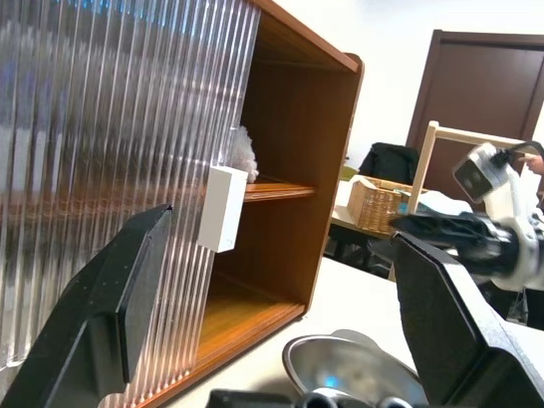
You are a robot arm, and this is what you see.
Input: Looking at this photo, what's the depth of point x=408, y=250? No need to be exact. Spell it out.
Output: ten centimetres
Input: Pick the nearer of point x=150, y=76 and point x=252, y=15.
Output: point x=150, y=76
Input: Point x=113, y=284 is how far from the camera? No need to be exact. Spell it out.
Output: seven centimetres
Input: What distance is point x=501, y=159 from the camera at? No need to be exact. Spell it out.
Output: thirty-six centimetres
